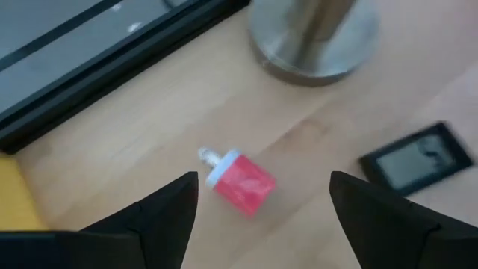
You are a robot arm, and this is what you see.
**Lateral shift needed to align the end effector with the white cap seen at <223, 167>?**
left 0.8 in

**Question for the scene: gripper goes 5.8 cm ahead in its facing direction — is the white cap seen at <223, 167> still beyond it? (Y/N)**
N

